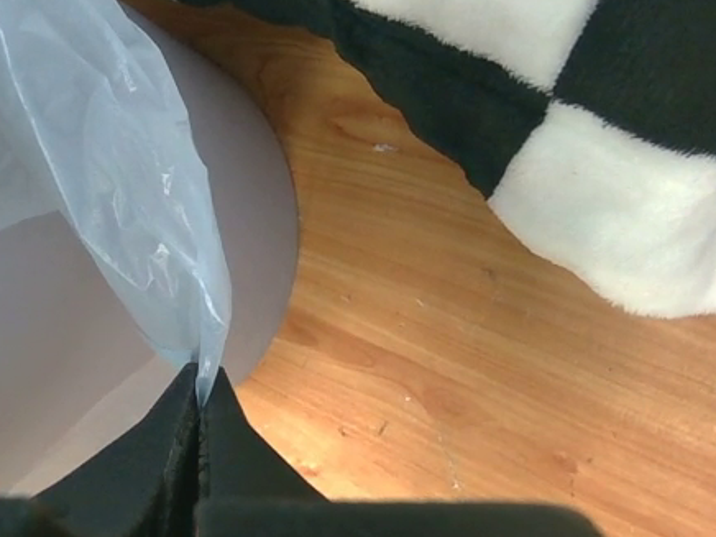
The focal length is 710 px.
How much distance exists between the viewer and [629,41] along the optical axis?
0.557 feet

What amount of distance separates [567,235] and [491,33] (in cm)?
6.3

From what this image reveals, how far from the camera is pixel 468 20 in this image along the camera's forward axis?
180mm

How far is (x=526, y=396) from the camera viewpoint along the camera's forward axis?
288mm

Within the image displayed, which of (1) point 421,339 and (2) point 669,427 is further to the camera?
(1) point 421,339

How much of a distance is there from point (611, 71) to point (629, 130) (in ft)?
0.05

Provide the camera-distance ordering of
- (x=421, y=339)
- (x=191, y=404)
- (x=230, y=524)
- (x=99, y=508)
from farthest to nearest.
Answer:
(x=421, y=339) > (x=191, y=404) > (x=99, y=508) > (x=230, y=524)

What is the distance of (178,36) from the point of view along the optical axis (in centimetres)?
34.0

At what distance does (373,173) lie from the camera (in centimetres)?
30.8

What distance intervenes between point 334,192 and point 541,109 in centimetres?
13.6

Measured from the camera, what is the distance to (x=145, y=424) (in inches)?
4.06

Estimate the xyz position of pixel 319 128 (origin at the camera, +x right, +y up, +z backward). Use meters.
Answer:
(-0.018, 0.062, -0.316)

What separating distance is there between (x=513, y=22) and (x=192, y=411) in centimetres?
11.9

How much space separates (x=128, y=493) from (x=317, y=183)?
24.7cm

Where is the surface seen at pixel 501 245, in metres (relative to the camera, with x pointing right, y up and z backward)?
(0.054, 0.009, -0.291)

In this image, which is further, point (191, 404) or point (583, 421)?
point (583, 421)

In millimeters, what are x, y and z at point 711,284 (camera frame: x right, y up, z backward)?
(98, -5, -220)

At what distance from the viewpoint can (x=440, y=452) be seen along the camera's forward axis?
0.982 feet

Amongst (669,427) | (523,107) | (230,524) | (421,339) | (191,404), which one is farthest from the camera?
(421,339)

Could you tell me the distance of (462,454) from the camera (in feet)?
0.97

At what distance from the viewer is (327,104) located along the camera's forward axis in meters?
0.31

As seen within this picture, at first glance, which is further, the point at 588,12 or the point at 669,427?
the point at 669,427

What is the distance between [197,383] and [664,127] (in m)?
0.13
